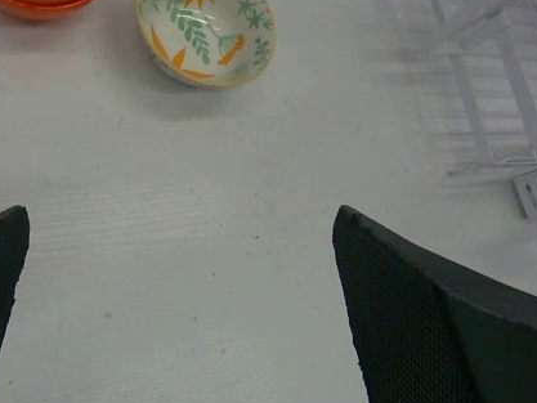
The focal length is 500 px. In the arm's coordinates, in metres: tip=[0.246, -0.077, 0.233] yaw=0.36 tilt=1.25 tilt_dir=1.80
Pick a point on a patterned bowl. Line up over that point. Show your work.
Patterned bowl: pixel (204, 17)
Going straight down, the gripper lands at: (65, 305)
Error right in the image ≈ 0.093 m
Error up in the image ≈ 0.248 m
Image right, in the arm's axes = (cos(yaw), sin(yaw)) = (cos(0.36), sin(0.36)) = (0.936, 0.352)
Image up, in the arm's axes = (-sin(yaw), cos(yaw)) = (-0.352, 0.936)
Move = error right · image right + error up · image up = 0.093 · (0.936, 0.352) + 0.248 · (-0.352, 0.936) = (0.000, 0.265) m
Target = tip + move = (0.246, -0.077) + (0.000, 0.265) = (0.246, 0.188) m
Length of the move = √(0.000² + 0.265²) = 0.265 m
Lined up before moving (within 0.02 m)? 0.265 ≥ 0.02, so no
